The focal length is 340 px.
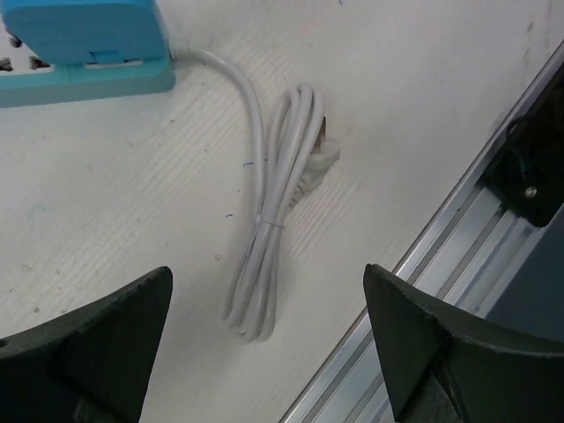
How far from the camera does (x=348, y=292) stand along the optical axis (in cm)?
26.6

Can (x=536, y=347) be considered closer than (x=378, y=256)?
Yes

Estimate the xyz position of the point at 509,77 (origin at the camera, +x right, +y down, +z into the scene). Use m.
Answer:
(0.189, -0.117, 0.289)

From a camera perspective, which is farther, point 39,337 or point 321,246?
point 321,246

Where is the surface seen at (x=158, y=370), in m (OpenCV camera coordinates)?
(-0.092, 0.110, 0.241)

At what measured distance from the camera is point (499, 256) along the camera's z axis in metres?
0.29

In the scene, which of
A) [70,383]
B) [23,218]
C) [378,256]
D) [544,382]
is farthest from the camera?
[378,256]

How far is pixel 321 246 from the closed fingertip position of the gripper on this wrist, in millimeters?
118

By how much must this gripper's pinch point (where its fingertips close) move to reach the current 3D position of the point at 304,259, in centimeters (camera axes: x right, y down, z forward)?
(2.1, 1.0, 11.1)

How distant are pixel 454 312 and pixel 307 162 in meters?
0.15

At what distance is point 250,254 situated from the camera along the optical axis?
0.23 meters

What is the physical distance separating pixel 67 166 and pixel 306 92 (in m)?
0.17

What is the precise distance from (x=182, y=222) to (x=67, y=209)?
0.246 ft

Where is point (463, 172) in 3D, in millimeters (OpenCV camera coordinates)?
(146, -35, 283)

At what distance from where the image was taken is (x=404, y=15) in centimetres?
26.9

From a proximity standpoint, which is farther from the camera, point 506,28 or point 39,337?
point 506,28

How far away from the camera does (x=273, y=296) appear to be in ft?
0.74

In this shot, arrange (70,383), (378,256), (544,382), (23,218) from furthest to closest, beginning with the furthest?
(378,256) > (23,218) > (70,383) > (544,382)

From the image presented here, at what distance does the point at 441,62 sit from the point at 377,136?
3.31 inches

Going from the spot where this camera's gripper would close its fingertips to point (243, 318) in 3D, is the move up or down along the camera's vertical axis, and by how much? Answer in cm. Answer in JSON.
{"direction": "down", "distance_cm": 4.4}

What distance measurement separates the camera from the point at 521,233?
293mm

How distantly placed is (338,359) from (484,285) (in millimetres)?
138

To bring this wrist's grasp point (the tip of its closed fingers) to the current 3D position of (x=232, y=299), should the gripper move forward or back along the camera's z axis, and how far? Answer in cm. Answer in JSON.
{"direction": "forward", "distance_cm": 9.2}

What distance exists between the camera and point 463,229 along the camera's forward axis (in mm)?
281

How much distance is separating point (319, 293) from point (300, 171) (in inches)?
3.89

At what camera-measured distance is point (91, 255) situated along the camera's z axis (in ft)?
0.75

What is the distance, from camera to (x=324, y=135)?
243 millimetres
